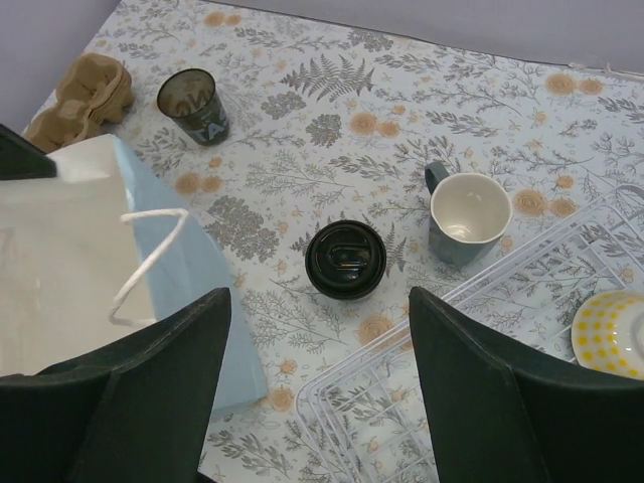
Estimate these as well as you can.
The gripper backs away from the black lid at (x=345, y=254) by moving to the left.
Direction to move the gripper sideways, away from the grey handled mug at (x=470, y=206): left.
